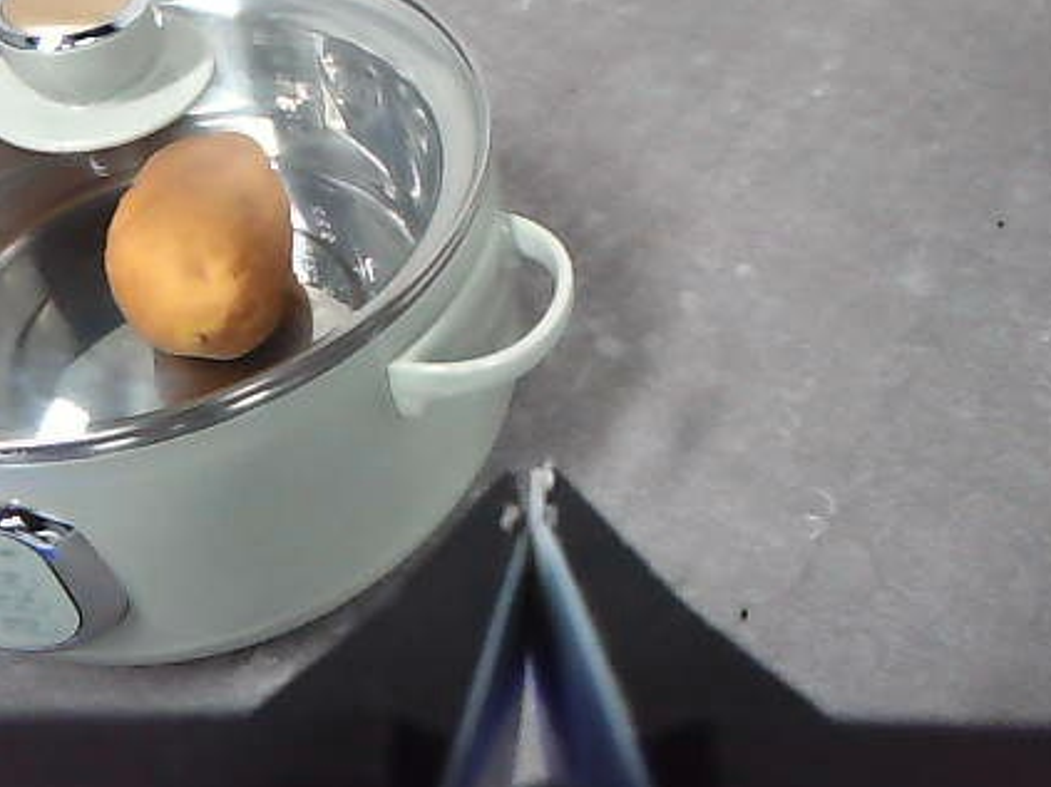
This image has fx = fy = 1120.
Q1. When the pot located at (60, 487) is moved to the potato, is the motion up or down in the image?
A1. Up.

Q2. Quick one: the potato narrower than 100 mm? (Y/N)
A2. Y.

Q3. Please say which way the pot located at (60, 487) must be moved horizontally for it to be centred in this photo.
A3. Right.

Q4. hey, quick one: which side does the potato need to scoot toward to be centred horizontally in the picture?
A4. Right.

